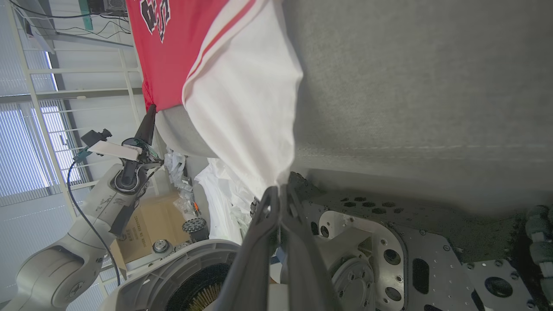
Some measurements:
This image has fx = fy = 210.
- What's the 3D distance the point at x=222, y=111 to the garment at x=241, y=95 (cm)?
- 2.1 cm
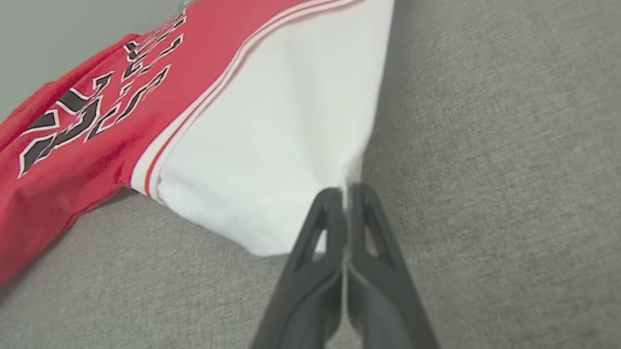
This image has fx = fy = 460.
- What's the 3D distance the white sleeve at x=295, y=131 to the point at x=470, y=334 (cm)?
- 8.1 cm
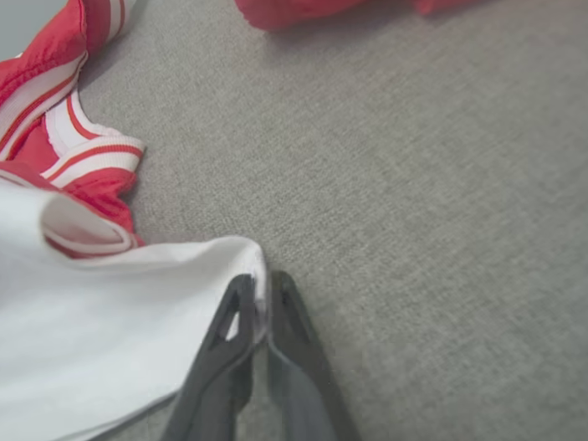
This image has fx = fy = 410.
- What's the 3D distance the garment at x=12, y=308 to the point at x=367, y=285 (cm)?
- 9.2 cm
